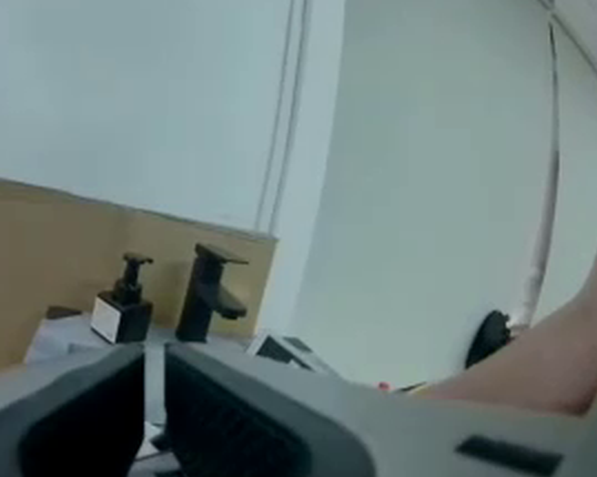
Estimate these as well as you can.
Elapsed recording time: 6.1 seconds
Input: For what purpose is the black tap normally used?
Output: Supplying running water
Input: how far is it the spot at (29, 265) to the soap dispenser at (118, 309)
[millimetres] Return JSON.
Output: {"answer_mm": 209}
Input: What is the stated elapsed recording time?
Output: The stated elapsed recording time is 6.1 seconds.
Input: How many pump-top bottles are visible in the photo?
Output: There is one pump-top bottle visible.
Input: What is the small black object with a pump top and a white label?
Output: It is a pump dispenser bottle.
